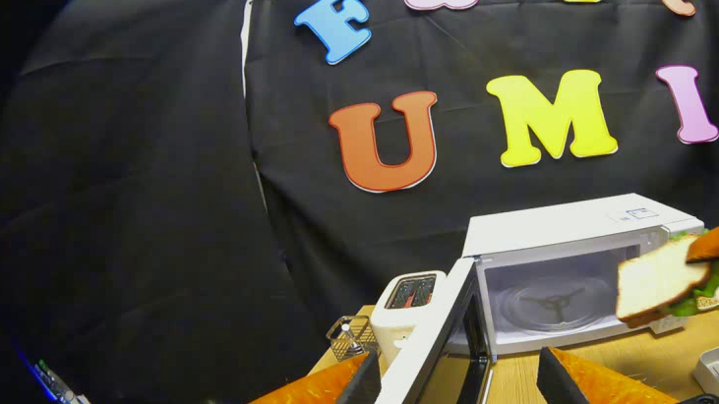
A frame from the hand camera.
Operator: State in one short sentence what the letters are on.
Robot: The letters are on a black cloth backdrop.
Operator: Identify whichever of pixel (x=483, y=371) and the white toaster seen at (x=409, y=306) lies farther from the camera.
Robot: The white toaster seen at (x=409, y=306).
Operator: Which is closer to where the photo was taken from, pixel (x=610, y=280) or pixel (x=368, y=237)?
Robot: Pixel (x=610, y=280).
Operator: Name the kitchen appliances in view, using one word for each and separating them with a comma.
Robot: Microwave, toaster
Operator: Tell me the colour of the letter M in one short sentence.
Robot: The letter M is yellow.
